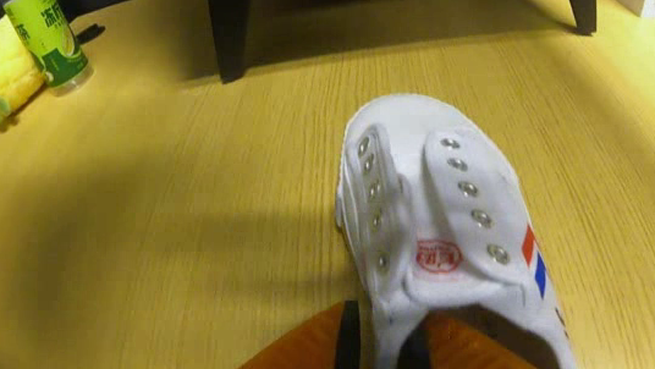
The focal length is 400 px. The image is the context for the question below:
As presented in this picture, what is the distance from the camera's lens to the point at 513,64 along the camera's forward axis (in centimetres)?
27.5

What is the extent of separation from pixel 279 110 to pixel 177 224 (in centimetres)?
11.8

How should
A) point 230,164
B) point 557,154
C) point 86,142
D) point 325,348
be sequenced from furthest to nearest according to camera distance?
point 86,142 > point 230,164 > point 557,154 > point 325,348

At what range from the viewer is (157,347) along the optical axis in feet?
0.630

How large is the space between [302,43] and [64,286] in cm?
30.3

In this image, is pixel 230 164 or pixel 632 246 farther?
pixel 230 164

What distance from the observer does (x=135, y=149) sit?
0.294 meters

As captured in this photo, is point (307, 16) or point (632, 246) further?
point (307, 16)

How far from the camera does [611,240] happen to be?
0.573ft

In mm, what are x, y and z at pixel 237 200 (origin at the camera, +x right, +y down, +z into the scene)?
(-56, 12, 244)

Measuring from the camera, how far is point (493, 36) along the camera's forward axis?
30.2 centimetres

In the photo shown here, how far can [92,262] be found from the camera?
23.4 centimetres

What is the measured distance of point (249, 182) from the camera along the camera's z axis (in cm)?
25.1

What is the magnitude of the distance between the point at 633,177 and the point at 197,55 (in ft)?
1.279

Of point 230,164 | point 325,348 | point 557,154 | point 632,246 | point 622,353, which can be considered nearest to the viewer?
point 325,348

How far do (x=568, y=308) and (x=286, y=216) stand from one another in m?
0.162

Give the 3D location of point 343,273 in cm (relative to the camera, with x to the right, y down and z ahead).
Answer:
(0.7, 5.2, 20.2)

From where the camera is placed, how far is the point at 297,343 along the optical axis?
0.378ft

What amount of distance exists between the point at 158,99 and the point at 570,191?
1.090ft

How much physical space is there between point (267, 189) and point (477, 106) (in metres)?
0.154

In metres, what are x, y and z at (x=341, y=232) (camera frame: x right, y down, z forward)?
(0.007, 0.030, 0.216)

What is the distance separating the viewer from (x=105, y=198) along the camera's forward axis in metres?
0.267

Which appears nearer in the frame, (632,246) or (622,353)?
(622,353)
